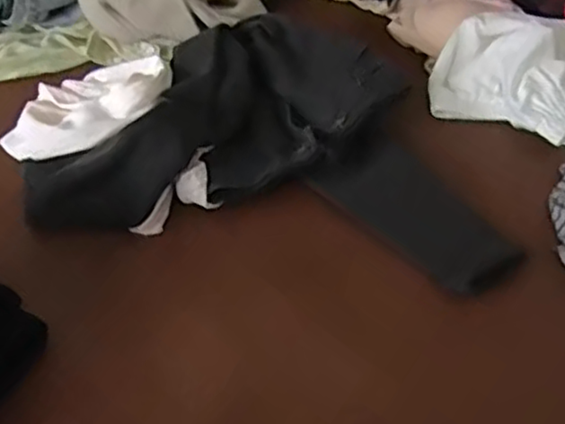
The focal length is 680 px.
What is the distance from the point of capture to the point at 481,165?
0.856 metres

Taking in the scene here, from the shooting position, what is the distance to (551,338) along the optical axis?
2.386ft

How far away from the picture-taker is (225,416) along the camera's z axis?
69.8 cm

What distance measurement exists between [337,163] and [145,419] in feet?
1.182

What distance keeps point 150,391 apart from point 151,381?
0.010 meters

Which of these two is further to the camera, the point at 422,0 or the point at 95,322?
the point at 422,0

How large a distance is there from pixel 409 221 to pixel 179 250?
264 millimetres

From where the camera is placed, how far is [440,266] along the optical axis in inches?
29.73

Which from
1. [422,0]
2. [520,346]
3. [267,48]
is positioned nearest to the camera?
[520,346]

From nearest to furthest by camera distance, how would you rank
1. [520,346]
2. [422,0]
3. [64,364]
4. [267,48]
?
[64,364] < [520,346] < [267,48] < [422,0]

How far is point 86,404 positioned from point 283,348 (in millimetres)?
208

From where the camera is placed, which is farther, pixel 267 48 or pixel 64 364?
pixel 267 48

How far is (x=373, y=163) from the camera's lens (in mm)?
802

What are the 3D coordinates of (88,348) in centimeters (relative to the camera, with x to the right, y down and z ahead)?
(-19.5, 13.7, 68.1)

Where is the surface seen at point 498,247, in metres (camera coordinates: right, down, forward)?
(0.241, 0.039, 0.755)

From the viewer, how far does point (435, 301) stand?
0.752 metres

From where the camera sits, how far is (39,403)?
630 millimetres

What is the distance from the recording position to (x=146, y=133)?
0.766 m

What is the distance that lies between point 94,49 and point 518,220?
69.6cm

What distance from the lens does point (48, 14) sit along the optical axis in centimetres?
109.0

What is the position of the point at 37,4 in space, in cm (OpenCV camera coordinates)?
(-38.4, -32.6, 106.4)

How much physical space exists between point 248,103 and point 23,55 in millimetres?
406
